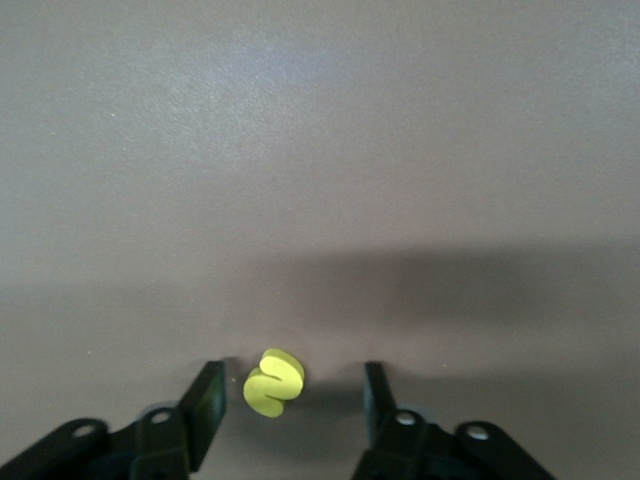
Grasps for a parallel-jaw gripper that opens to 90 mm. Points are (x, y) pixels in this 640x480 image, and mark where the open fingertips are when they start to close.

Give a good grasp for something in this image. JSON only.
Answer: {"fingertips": [[231, 351], [317, 409]]}

